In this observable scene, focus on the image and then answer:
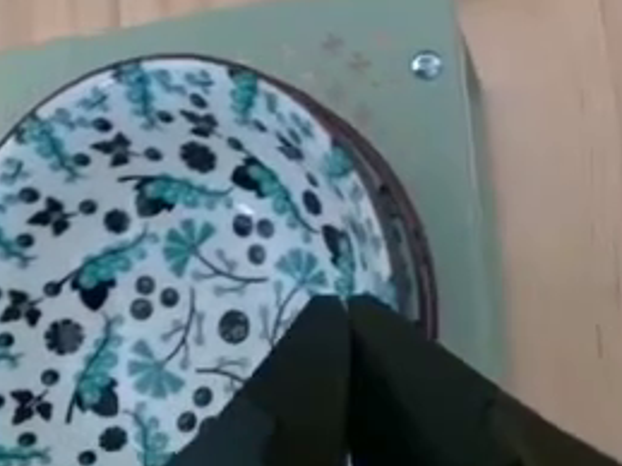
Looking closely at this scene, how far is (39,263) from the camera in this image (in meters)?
0.20

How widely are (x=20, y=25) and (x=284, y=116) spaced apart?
0.34m

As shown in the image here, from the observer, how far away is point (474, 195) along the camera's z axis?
0.759 ft

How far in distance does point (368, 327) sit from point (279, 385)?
2.0cm

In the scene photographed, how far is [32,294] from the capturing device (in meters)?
0.20

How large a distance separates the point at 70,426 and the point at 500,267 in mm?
235

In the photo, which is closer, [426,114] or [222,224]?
[222,224]

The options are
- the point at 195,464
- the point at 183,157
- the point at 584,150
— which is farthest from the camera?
the point at 584,150

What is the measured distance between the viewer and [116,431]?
0.683 feet

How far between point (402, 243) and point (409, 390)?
0.09 metres

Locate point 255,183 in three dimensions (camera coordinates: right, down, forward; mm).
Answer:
(-15, -13, 205)

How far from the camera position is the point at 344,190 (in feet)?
0.58

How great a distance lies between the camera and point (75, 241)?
20.7cm

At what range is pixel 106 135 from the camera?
193mm

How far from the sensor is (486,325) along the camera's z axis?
0.23 meters

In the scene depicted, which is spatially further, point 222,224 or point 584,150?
point 584,150

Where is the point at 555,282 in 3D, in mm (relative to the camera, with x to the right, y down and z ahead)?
(114, 23, 371)

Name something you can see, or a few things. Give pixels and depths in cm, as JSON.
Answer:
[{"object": "top patterned bowl", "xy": [140, 270], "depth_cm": 21.3}]
